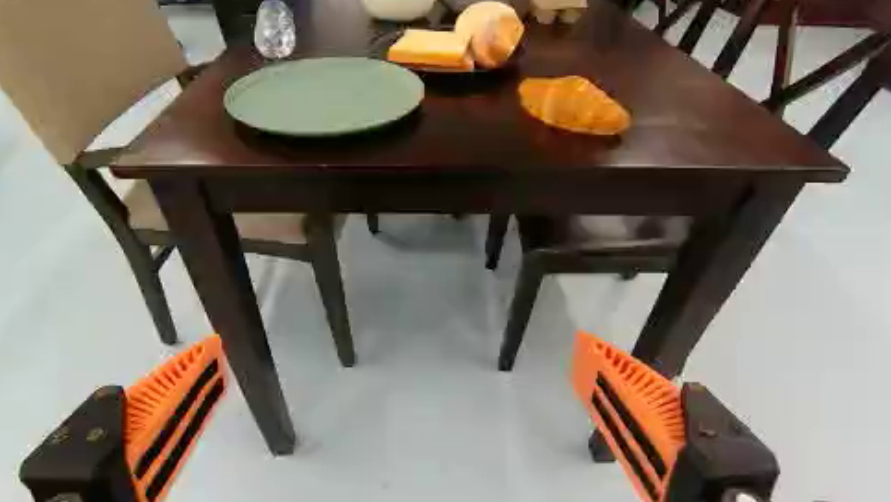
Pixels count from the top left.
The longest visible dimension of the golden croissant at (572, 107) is 4.4 inches.
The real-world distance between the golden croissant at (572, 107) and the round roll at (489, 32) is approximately 8.1 inches.
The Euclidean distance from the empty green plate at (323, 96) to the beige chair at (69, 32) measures 20.7 inches.
